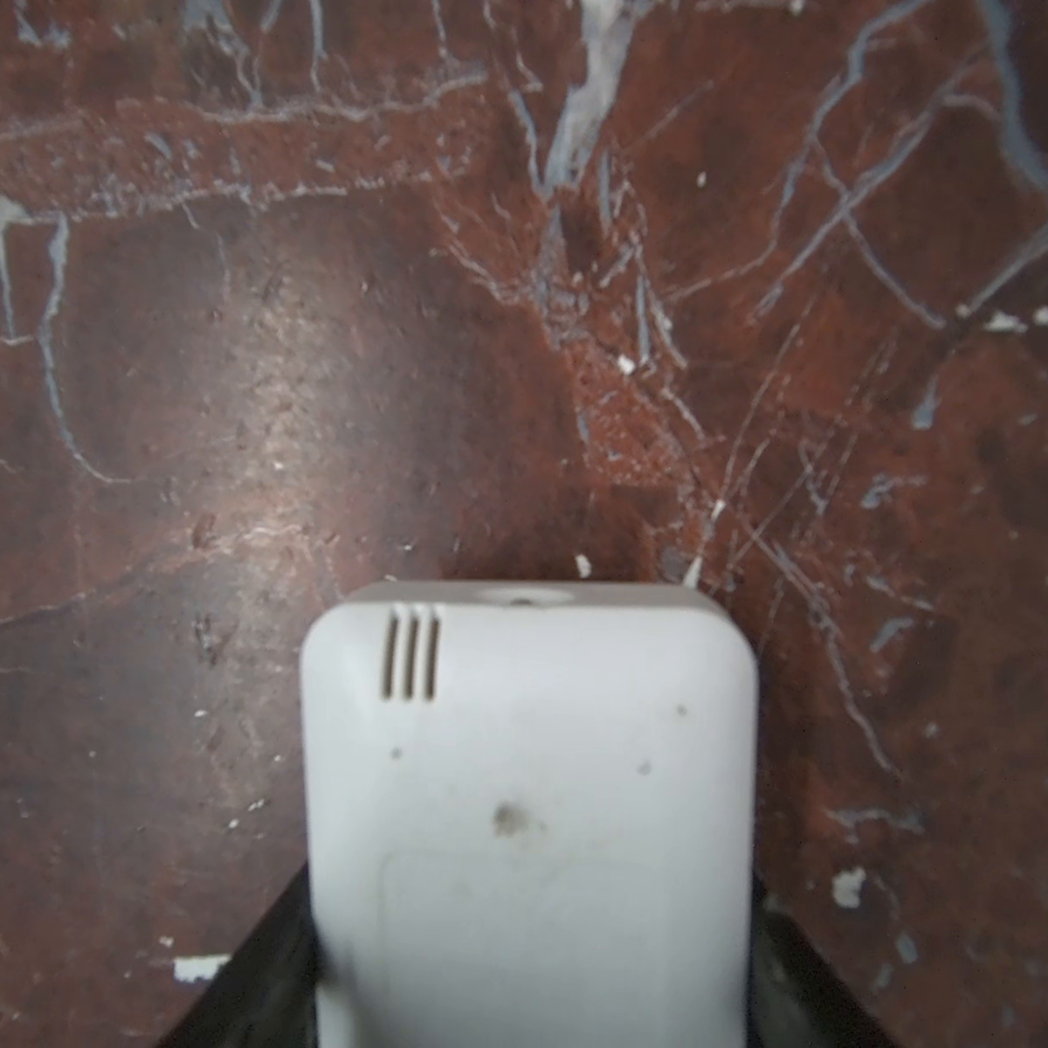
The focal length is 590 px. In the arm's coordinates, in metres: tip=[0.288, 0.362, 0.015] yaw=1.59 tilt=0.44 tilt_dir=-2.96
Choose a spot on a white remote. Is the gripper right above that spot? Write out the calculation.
White remote: at (527, 817)
Spot straight below the gripper: (511, 865)
Gap right in the picture ≈ 0.004 m
Gap up in the picture ≈ 0.021 m
Picture right, in the arm's axes = (cos(yaw), sin(yaw)) = (cos(1.59), sin(1.59)) = (-0.019, 1.000)
Picture up, in the arm's axes = (-sin(yaw), cos(yaw)) = (-1.000, -0.019)
Move = gap right · picture right + gap up · picture up = 0.004 · (-0.019, 1.000) + 0.021 · (-1.000, -0.019) = (-0.021, 0.004) m
Target = tip + move = (0.288, 0.362) + (-0.021, 0.004) = (0.267, 0.366) m
Distance to move = √((-0.021)² + 0.004²) = 0.021 m
Lined up (within 0.02 m)? 0.021 ≥ 0.02, so no
